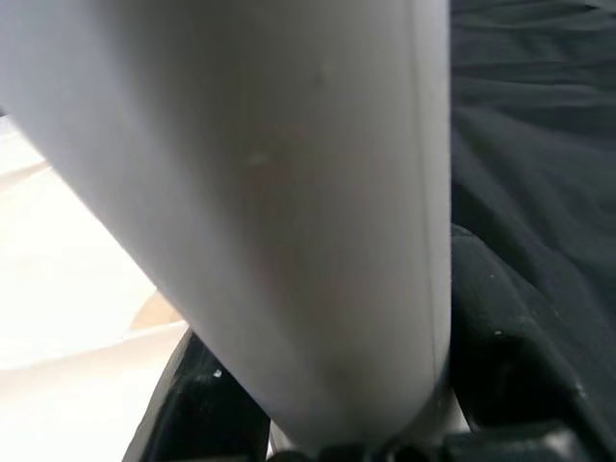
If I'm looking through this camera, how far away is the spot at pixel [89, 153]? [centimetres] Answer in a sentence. Measured from the camera, the spot at pixel [89, 153] is 5.1 cm away.
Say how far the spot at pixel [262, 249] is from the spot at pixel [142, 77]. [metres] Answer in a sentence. The Euclidean distance from the spot at pixel [262, 249] to the spot at pixel [142, 77] measures 0.027 m.
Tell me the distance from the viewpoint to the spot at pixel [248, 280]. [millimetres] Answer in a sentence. The spot at pixel [248, 280] is at a depth of 60 mm.
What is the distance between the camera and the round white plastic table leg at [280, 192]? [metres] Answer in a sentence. The round white plastic table leg at [280, 192] sits 0.051 m from the camera.
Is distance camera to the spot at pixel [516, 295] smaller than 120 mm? yes
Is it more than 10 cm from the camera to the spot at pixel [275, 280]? no
